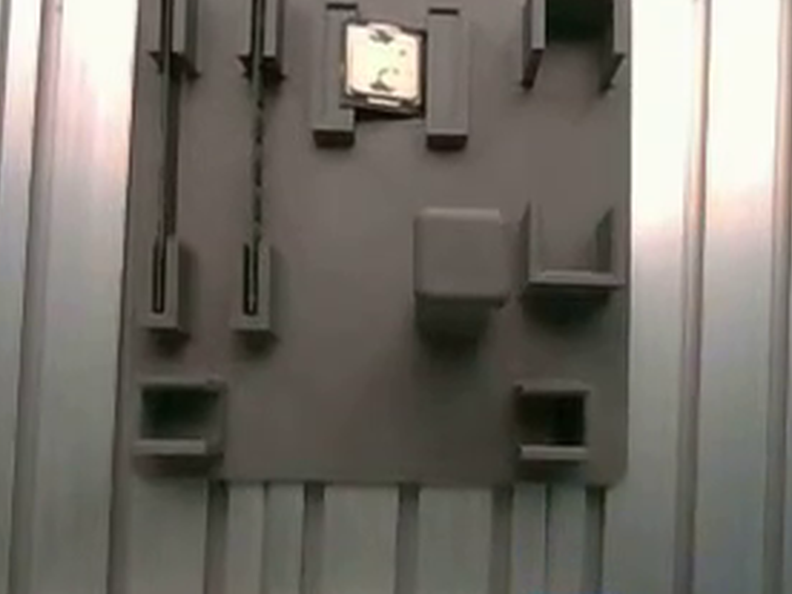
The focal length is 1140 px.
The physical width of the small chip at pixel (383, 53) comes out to 31mm.
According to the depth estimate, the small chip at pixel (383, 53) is 472mm from the camera.
